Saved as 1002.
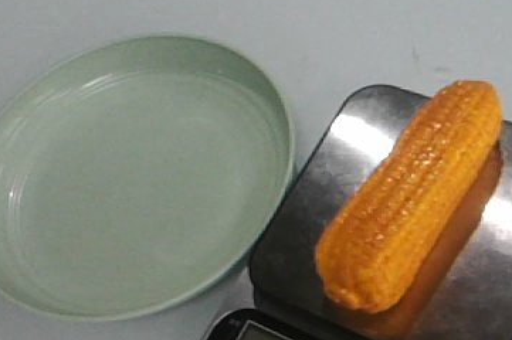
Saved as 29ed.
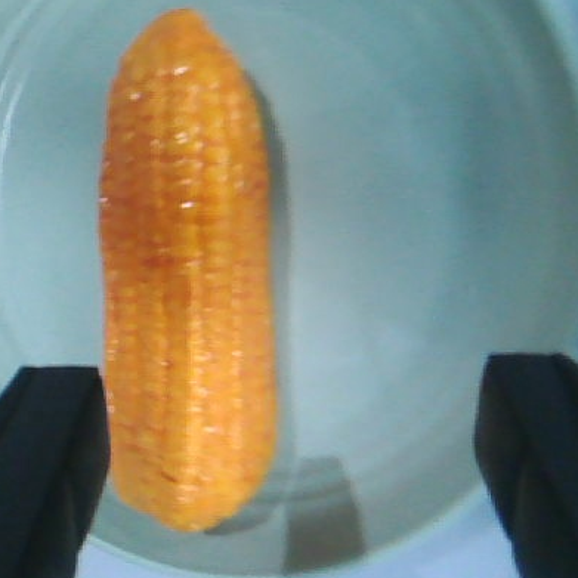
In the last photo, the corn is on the left.
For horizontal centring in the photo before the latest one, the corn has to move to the left.
